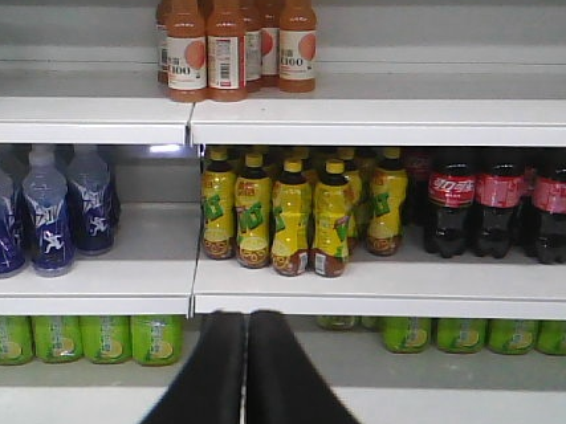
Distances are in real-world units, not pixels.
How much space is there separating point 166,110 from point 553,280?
74.9 cm

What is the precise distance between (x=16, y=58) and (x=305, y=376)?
43.11 inches

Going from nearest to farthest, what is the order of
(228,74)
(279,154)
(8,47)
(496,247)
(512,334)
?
(228,74)
(279,154)
(8,47)
(496,247)
(512,334)

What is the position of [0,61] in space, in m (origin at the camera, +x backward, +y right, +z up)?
(-1.056, -0.465, 0.248)

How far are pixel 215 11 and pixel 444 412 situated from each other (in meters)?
0.68

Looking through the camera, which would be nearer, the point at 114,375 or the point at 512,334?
the point at 114,375

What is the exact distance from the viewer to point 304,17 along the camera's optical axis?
3.476ft

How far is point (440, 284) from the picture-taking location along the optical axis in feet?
3.83

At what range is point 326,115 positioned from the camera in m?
1.03

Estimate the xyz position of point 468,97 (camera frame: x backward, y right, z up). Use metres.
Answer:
(-1.140, 0.315, 0.196)

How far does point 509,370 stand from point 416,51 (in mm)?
666

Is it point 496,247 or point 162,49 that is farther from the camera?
point 496,247

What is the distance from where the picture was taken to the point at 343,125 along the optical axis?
3.252 feet

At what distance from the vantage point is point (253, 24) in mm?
908

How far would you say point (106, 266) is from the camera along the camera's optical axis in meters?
0.99

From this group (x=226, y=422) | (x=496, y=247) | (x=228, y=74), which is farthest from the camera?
(x=496, y=247)

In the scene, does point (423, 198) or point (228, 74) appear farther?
point (423, 198)

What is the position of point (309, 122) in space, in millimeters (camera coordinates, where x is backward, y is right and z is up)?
(-996, 39, 136)

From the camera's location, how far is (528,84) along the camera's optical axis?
1235 mm

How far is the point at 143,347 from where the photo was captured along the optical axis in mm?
1062

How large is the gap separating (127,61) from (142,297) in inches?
15.53

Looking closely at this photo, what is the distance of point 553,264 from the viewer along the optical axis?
1244 mm

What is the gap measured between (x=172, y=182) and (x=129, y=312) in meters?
0.30
